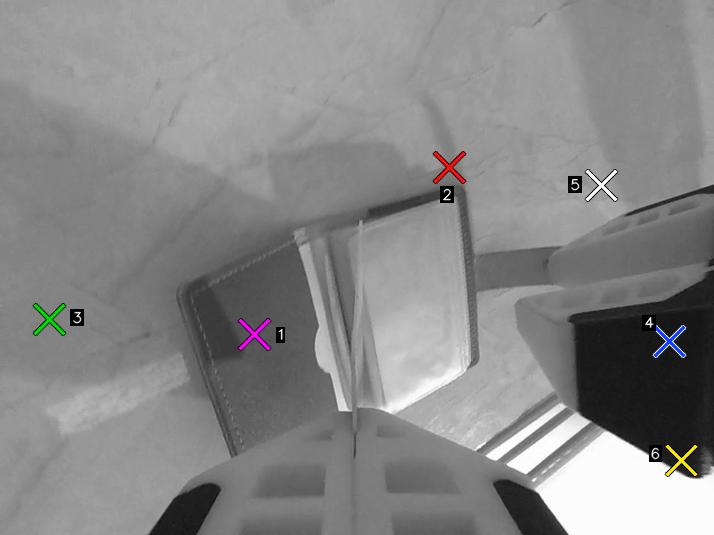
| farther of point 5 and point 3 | point 5 |
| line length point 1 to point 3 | 6.9cm |
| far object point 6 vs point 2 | point 2 |
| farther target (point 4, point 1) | point 1 |
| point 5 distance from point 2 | 13.5cm |
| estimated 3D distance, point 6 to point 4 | 4.0cm |
